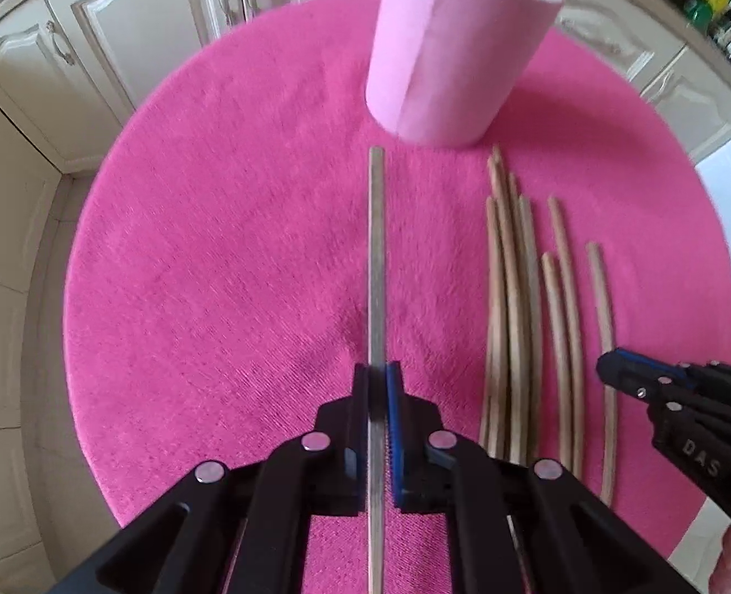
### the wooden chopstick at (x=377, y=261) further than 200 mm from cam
No.

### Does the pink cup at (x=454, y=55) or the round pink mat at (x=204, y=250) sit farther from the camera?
round pink mat

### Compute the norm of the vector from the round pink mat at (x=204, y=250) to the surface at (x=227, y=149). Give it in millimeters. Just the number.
62

